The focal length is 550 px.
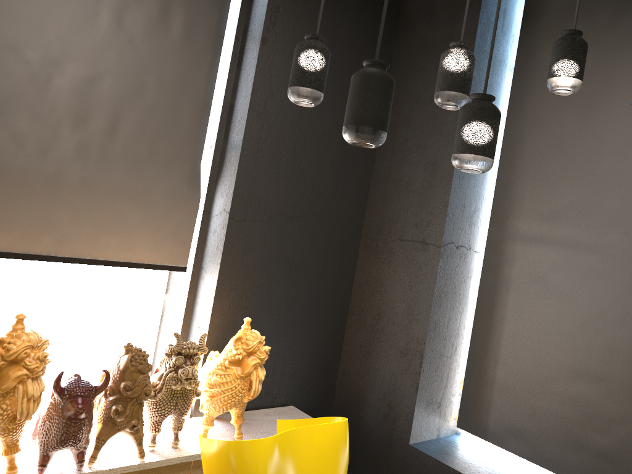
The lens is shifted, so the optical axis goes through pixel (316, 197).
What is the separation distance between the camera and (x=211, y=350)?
10.3 ft

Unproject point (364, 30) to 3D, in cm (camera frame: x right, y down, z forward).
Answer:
(33, -114, 371)

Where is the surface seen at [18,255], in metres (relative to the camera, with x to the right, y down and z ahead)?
(-1.44, 0.28, 2.64)

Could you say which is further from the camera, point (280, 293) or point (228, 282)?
point (280, 293)

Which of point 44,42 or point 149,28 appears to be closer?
point 44,42

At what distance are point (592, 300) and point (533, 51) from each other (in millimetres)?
1619

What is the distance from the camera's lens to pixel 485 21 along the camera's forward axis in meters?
3.45

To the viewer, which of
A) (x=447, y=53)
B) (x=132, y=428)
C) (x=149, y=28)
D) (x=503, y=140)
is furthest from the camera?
(x=503, y=140)

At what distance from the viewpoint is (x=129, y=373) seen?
235 centimetres

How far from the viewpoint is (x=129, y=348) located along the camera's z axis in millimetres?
2389

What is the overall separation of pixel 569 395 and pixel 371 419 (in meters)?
1.20

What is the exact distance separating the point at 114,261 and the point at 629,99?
2997 mm

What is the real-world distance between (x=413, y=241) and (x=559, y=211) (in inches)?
34.9

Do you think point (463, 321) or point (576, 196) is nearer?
point (576, 196)

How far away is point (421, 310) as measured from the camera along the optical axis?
3.38 m

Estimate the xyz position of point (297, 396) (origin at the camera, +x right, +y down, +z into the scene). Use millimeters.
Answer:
(-120, 1310, 3591)

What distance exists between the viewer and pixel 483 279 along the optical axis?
3.57 m

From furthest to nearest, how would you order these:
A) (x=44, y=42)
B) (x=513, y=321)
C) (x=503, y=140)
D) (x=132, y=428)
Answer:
(x=503, y=140)
(x=513, y=321)
(x=44, y=42)
(x=132, y=428)

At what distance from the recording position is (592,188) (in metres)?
3.15

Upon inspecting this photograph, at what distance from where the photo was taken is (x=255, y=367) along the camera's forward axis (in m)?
2.74

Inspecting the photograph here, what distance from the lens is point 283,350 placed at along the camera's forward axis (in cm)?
348

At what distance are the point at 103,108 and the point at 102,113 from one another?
3cm

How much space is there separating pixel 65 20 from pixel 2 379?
169 cm
